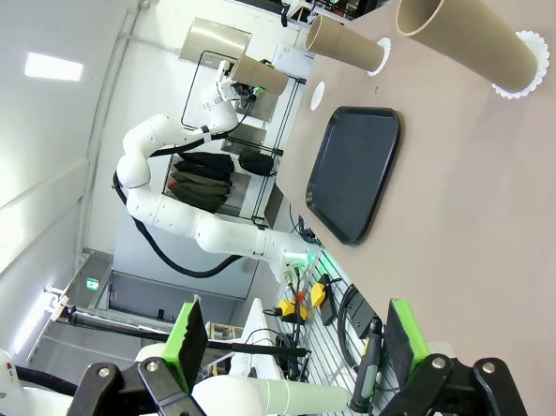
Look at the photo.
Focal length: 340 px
Q: quick q: point (x=158, y=34) under 2 m from the cam? Answer yes or no.
A: No
Q: I need the depth offset of point (x=285, y=296) relative to point (x=477, y=84), please.
A: Roughly 0.76 m
Q: Work out how far point (x=476, y=214) is from the camera's viewpoint.
A: Roughly 0.35 m
Q: Does point (x=217, y=331) lie farther from the camera than point (x=3, y=238)? Answer yes or no.
A: Yes
Q: Point (x=3, y=238) from point (x=217, y=331), distance?
A: Roughly 2.48 m
